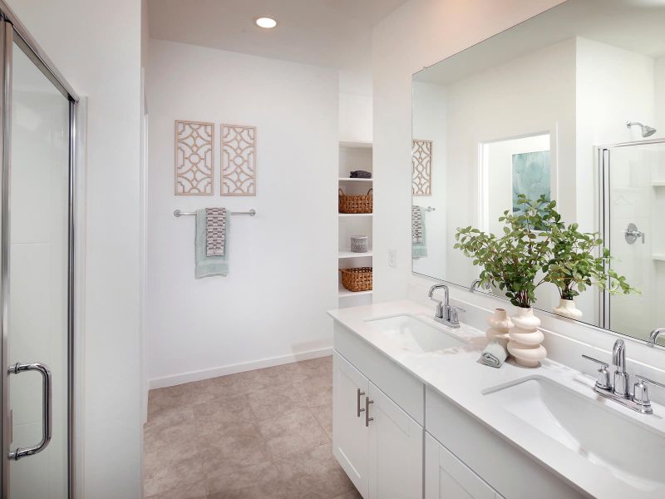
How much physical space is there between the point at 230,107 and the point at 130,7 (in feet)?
5.17

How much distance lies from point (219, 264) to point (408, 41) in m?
2.04

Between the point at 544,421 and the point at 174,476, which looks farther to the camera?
the point at 174,476

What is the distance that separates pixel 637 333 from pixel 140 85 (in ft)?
6.34

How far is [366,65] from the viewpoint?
331 cm

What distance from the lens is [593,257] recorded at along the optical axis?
1236 mm

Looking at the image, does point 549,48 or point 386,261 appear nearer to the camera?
point 549,48

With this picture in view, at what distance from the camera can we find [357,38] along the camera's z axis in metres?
2.77

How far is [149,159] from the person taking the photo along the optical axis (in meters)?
2.80

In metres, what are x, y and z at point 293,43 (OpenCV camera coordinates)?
(-0.29, -1.54, 2.86)

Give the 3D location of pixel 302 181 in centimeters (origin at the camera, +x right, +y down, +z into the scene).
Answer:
(-27, -60, 336)

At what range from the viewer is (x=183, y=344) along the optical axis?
3.00m

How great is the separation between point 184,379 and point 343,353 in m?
1.82

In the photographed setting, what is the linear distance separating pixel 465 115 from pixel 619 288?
1017mm

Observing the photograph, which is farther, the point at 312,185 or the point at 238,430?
the point at 312,185

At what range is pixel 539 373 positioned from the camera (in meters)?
1.25

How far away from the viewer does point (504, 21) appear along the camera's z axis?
158 cm

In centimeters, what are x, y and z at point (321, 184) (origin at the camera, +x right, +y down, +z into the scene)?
(-10, -59, 344)

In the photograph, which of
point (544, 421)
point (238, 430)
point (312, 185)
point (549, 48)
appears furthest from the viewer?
point (312, 185)

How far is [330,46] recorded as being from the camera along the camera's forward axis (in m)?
2.90

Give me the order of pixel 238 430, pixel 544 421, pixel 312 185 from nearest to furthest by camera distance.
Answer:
pixel 544 421 → pixel 238 430 → pixel 312 185

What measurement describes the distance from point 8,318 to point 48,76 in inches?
28.6

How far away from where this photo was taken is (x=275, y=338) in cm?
335
